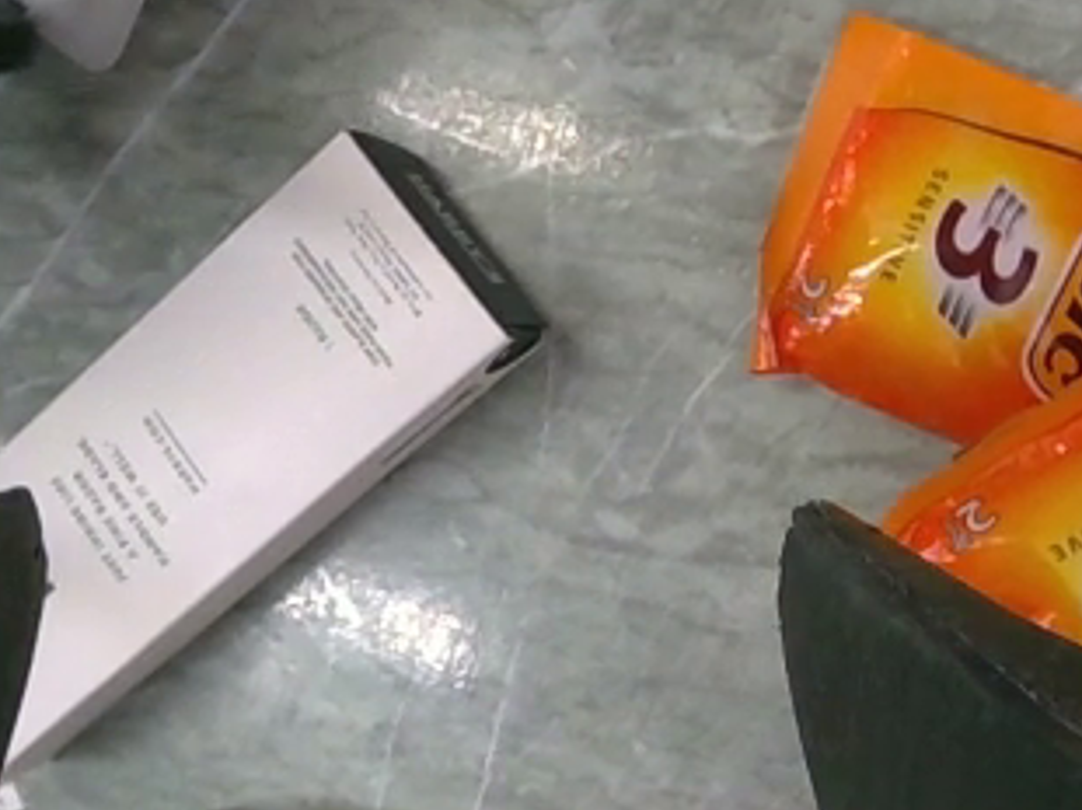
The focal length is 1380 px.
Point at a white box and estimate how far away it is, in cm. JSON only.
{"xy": [357, 312], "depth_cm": 27.9}
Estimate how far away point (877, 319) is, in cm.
26.3
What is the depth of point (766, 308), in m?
0.27
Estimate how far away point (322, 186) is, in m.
0.28
